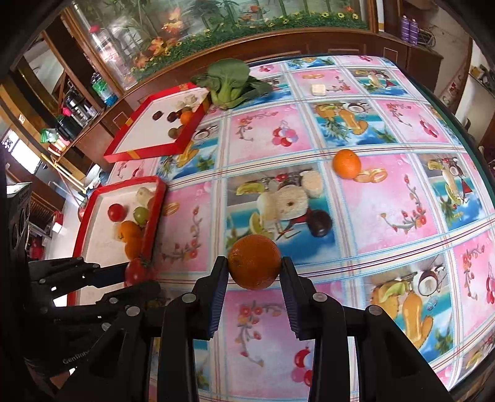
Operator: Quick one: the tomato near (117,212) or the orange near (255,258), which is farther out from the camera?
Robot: the tomato
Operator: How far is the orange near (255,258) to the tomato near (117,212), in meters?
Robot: roughly 0.273 m
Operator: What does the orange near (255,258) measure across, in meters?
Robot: roughly 0.033 m
